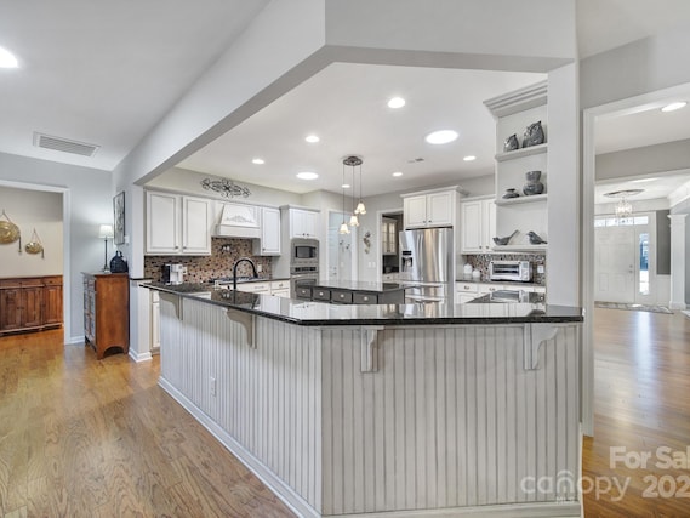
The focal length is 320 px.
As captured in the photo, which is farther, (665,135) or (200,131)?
(665,135)

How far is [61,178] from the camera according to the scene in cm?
447

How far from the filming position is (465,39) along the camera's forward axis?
1483 millimetres

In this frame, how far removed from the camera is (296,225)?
5872 millimetres

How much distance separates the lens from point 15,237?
17.5 feet

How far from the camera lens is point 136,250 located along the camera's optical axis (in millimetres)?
3962

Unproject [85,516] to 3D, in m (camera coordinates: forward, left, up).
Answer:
(1.54, 1.23, -1.21)

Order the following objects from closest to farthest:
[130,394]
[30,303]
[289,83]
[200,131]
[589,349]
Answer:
[289,83], [589,349], [200,131], [130,394], [30,303]

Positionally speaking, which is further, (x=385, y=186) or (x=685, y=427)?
(x=385, y=186)

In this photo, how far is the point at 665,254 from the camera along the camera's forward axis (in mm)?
7306

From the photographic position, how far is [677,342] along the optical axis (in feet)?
14.3

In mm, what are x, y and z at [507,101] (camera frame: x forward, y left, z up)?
(2288, -1150, 1116)

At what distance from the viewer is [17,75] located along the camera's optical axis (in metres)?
2.37

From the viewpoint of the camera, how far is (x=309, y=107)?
2789 millimetres

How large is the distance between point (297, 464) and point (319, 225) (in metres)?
4.94

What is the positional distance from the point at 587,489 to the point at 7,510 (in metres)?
2.91

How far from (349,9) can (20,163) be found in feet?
16.4

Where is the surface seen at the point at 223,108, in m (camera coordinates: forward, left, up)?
(2.16, 0.81, 1.00)

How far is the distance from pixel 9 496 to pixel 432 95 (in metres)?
3.61

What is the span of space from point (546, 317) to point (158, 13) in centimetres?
252

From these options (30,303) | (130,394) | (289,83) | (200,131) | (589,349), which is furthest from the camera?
(30,303)

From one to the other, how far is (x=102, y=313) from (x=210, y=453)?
9.71 feet

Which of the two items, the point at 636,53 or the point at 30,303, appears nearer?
the point at 636,53
